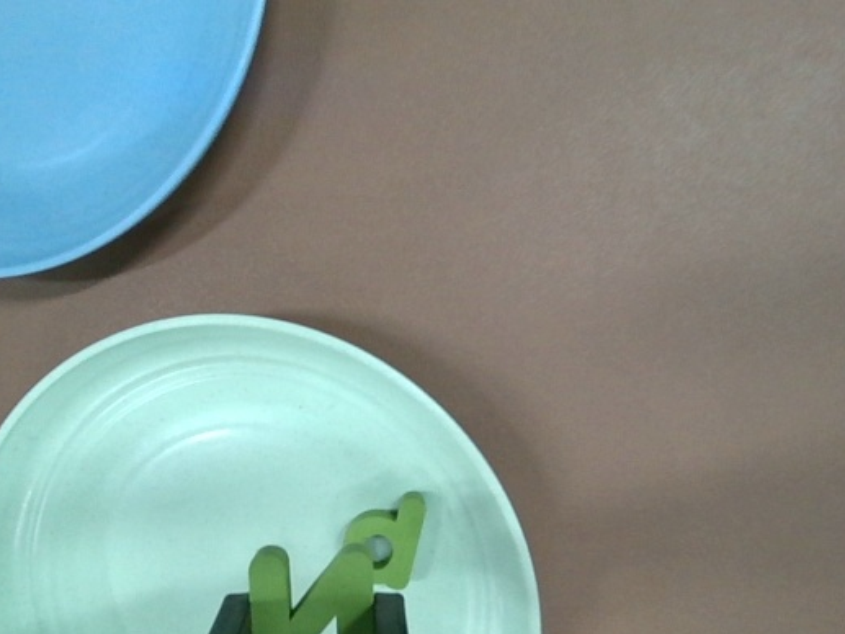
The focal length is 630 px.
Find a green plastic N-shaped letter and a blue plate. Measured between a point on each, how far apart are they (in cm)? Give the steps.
Green plastic N-shaped letter: pixel (283, 628), depth ≈ 14.7 cm
Blue plate: pixel (87, 107), depth ≈ 21.7 cm
Gap in the image plane ≈ 17.2 cm
Depth gap = 21.7 - 14.7 = 7.0 cm
Total distance = √(gap in the image plane² + depth gap²) = √(17.2² + 7.0²) = 18.6 cm
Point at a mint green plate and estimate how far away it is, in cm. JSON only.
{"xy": [193, 442], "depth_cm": 22.6}
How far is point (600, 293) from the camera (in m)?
0.202
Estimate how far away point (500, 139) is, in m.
0.202
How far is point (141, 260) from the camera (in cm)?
22.6
